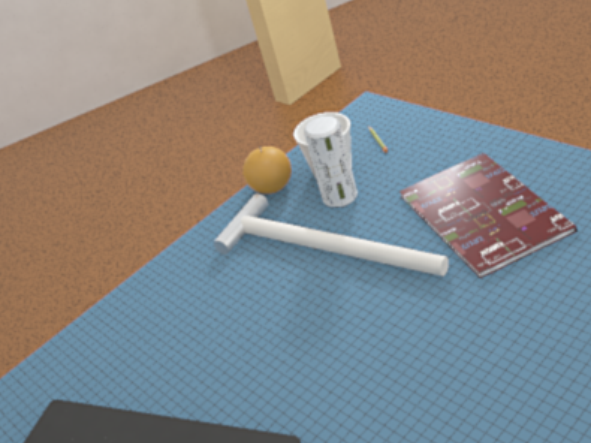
Please report the distance between the lens and the spot at pixel (466, 231). A rough figure will do.
1.07m
How far apart, point to point, are the spot at pixel (114, 427) and the book near (487, 214)? A rough figure will do.
0.55m
What's the camera depth reading for the book near (487, 214)? A rough figure will do.
1.08m
